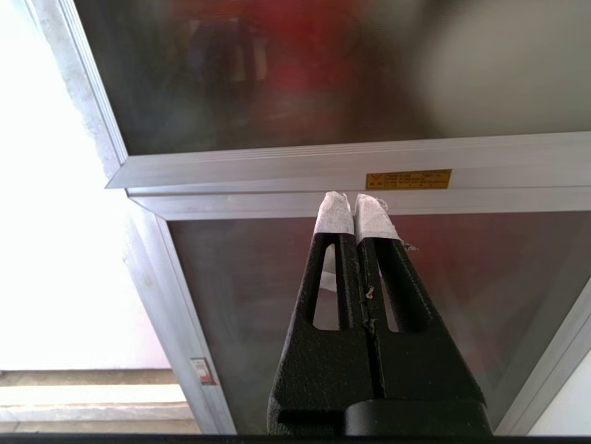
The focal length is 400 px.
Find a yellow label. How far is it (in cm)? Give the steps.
Position in the image: (432, 179)
Edges: (365, 183), (449, 178)
Apparent span = sqrt((449 - 365)^2 + (183 - 178)^2) = 84 px
Real span ≈ 9.0 cm
Distance = focal length * real span / apparent span = 400 * 9.0 / 84 = 42.9 cm
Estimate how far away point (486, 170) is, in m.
0.419
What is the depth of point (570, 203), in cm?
44.9
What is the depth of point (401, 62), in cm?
35.2
